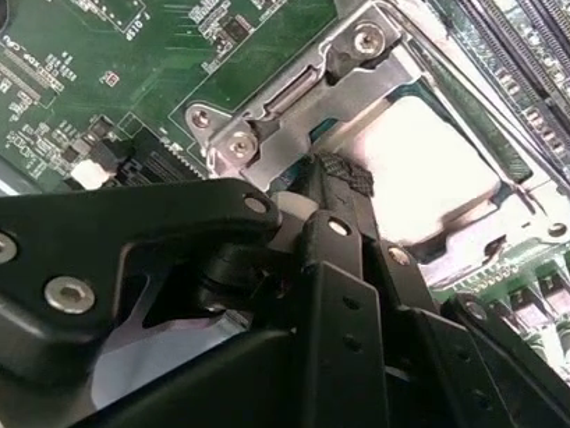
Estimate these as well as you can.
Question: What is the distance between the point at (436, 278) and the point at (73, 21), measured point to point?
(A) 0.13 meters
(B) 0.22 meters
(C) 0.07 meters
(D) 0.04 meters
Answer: A

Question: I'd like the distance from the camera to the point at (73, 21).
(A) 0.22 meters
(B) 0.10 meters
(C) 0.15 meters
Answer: C

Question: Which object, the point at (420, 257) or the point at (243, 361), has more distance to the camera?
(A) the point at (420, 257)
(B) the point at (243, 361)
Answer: A

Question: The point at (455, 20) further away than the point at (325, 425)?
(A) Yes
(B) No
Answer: A

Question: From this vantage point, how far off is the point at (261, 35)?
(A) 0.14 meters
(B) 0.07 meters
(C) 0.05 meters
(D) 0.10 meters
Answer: A

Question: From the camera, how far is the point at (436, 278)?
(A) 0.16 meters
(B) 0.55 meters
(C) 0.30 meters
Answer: A

